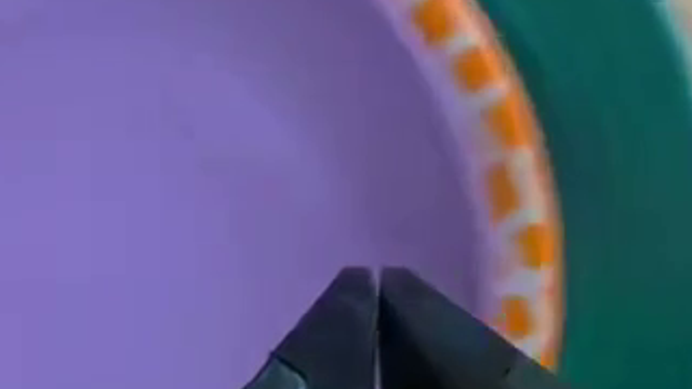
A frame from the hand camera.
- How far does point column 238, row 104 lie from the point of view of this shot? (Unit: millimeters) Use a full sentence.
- The estimated depth of point column 238, row 104 from the camera is 165 mm.
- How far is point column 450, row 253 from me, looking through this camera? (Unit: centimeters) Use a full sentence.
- The camera sees point column 450, row 253 at a depth of 14.8 cm.
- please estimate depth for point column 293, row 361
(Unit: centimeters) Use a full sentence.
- Point column 293, row 361 lies at roughly 7.4 cm from the camera.
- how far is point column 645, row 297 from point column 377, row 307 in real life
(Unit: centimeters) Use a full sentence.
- Point column 377, row 307 and point column 645, row 297 are 8.0 cm apart.
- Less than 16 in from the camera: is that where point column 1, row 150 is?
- yes
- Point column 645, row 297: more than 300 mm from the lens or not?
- no
